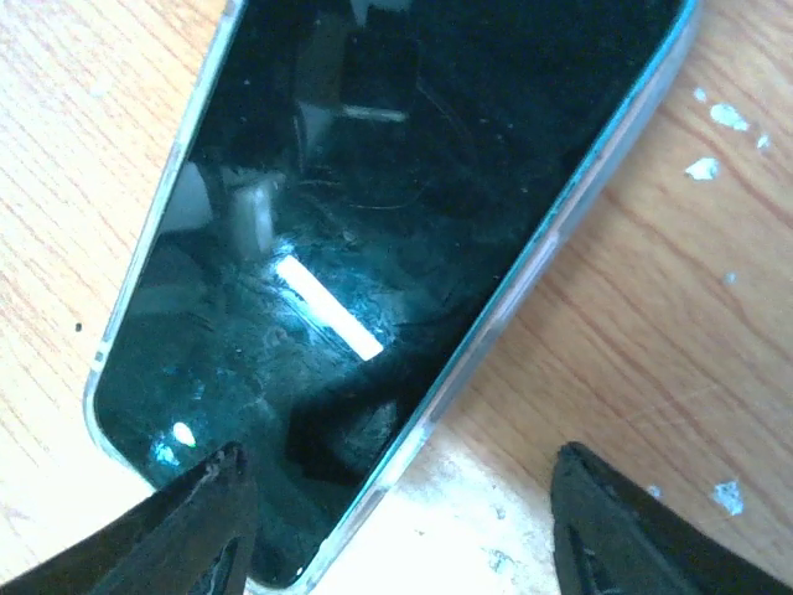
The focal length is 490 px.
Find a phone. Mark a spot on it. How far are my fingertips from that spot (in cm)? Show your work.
Where the fingertips would meet: pixel (403, 460), depth ~ 9.6 cm
Phone: pixel (384, 166), depth ~ 9.0 cm
Forward = object depth - fingertip depth = 9.0 - 9.6 = -0.6 cm
Right of the fingertips ~ -0.4 cm
Down from the fingertips ~ -5.6 cm
Distance = sqrt(forward**2 + right**2 + down**2) = sqrt((-0.6)**2 + (-0.4)**2 + (-5.6)**2) = 5.6 cm
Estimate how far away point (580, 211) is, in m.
0.085
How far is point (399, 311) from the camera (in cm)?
9.2
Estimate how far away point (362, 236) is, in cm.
9.3
